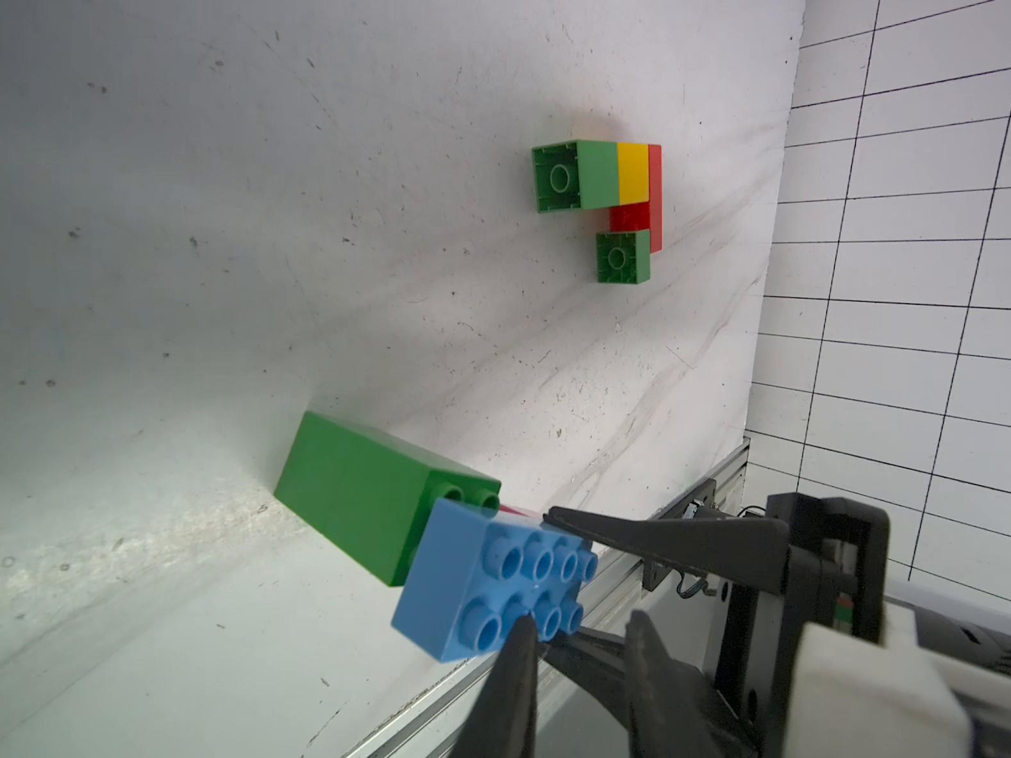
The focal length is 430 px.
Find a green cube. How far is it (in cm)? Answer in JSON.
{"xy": [622, 249], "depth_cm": 28.9}
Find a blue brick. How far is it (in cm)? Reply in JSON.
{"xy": [494, 569], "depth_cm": 10.8}
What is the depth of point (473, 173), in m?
0.207
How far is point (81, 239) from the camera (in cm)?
11.1
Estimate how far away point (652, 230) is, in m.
0.298
